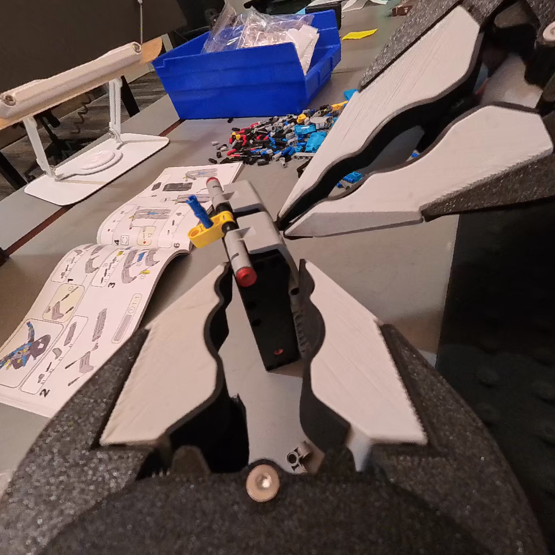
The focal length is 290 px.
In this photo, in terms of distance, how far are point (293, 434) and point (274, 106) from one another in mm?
524

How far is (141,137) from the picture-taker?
57.2cm

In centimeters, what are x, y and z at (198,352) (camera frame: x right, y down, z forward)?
(-2.3, 2.2, 8.1)

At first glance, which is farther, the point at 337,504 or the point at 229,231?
the point at 229,231

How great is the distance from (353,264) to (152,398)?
22.3 cm

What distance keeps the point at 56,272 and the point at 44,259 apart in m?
0.08

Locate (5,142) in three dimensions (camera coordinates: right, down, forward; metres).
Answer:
(-2.833, -1.388, 3.017)

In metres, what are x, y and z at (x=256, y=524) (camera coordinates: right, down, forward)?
(-0.003, 0.039, 0.044)

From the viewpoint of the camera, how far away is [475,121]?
10.9 cm

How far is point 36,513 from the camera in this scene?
4.7 centimetres

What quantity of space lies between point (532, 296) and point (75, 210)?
520mm

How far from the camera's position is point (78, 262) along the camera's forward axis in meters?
0.30

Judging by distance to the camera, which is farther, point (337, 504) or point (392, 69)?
point (392, 69)

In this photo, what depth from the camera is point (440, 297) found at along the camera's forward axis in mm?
226

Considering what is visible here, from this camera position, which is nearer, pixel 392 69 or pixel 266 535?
pixel 266 535

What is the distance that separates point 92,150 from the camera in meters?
0.57

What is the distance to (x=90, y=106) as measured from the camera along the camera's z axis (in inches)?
141.62

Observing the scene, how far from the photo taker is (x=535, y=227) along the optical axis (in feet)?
0.75

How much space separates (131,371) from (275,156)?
1.294ft

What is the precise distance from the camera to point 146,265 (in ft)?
0.91

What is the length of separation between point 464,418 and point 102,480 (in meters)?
0.08
